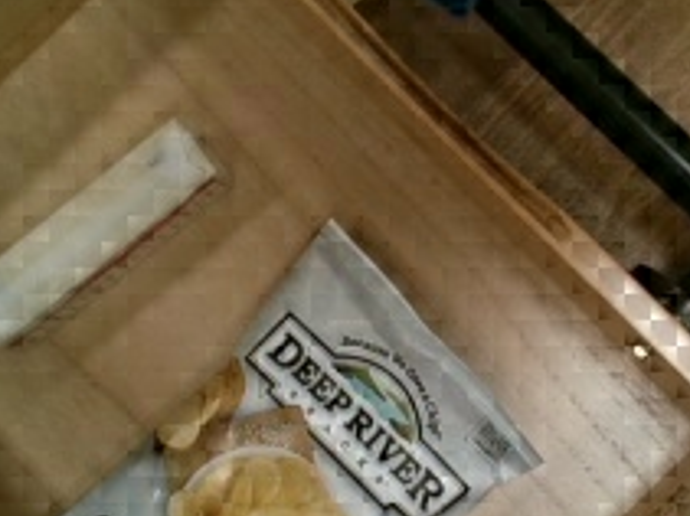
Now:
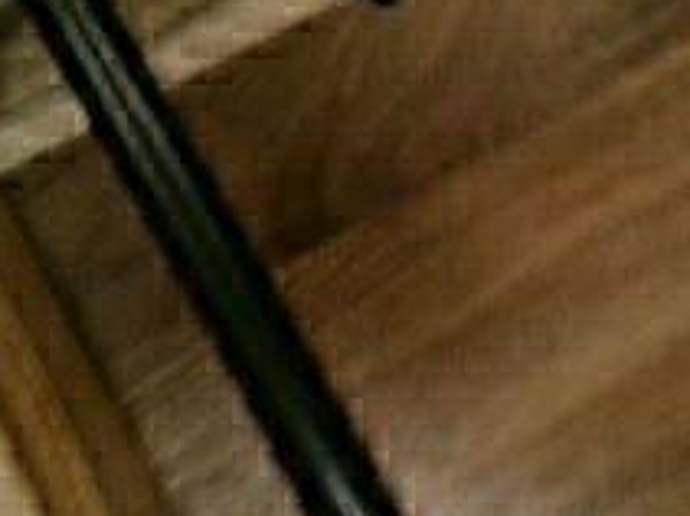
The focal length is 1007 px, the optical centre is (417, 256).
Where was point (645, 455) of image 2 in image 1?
out of view
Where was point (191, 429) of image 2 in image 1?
[518, 158]
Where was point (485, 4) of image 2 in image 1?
out of view
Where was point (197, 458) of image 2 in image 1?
[528, 176]
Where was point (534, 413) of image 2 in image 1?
out of view
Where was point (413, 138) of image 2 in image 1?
out of view
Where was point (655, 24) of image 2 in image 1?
out of view
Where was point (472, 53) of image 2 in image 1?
out of view
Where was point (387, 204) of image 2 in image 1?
out of view
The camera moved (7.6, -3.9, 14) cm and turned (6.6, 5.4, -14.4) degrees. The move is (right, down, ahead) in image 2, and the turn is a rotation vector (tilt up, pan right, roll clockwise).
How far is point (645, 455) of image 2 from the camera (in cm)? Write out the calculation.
Match in image 1: out of view, so can't triangulate
Depth by eye ≈ 32.2 cm
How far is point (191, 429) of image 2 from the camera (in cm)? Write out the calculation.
Match in image 1: (518, 158)
Lens distortion: small
Corrected for the turn = (518, 158) rotated by (-6.6, -5.4, 14.4) degrees = (430, 289)
Parallax in x = 430 - 191 = 239 px
Pixels from centre = 430 - 417 = 13 px
Depth = (focal length * move right - pixels from centre * move ahead) / parallax = (1007 * 7.6 - 13 * 14) / 239 = (7653.2 - 182) / 239 = 7471.2 / 239 = 31.3 cm
